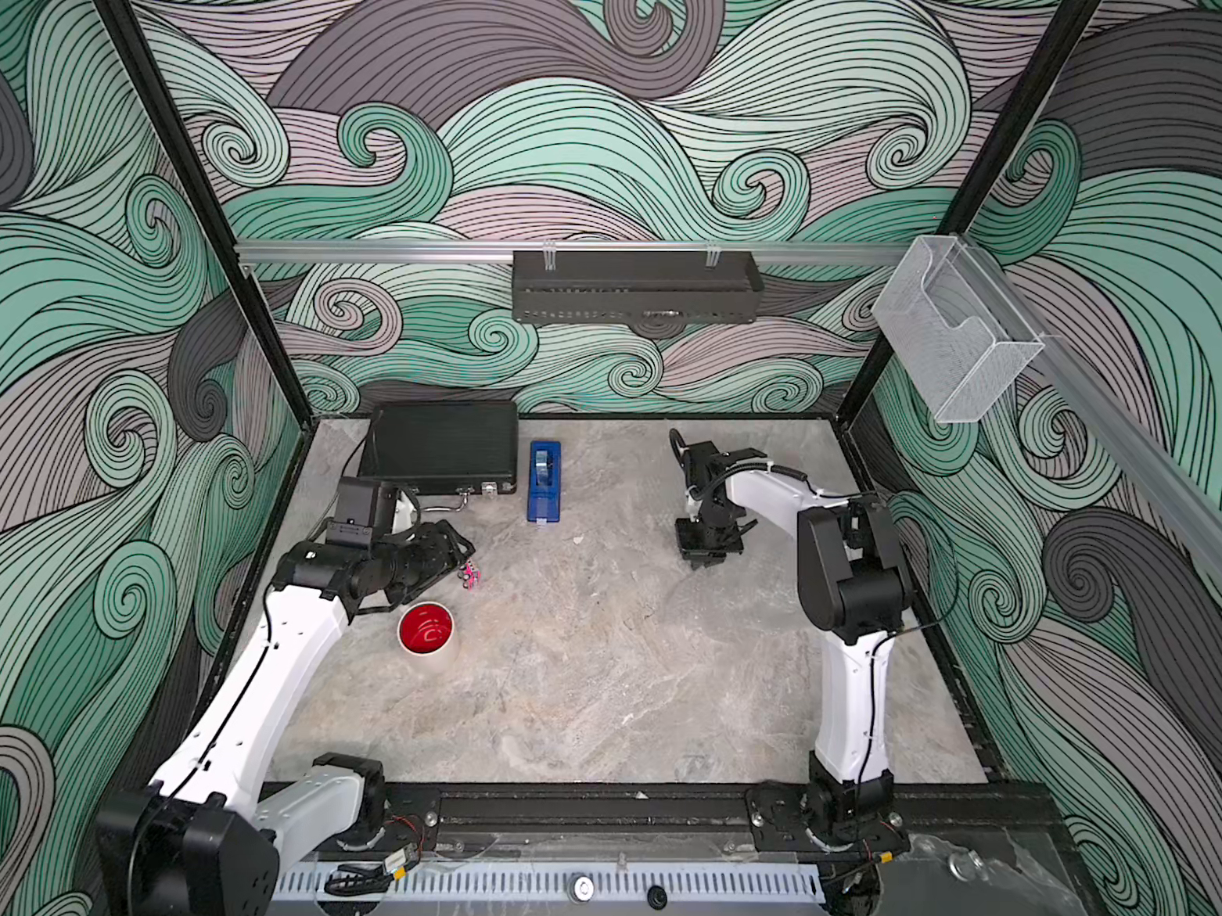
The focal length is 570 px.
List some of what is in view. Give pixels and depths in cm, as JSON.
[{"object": "black carrying case", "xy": [402, 452], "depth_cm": 110.1}]
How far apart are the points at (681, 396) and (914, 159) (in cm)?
56.0
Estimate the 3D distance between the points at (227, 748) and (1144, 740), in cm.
95.8
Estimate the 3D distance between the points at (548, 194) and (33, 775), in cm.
99.0
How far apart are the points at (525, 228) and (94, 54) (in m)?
0.600
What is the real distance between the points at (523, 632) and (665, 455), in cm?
47.2
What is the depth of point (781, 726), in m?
0.831
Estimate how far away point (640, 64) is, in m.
0.775
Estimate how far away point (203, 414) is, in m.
0.924
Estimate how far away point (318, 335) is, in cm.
113.1
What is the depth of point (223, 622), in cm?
97.6
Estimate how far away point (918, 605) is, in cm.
99.3
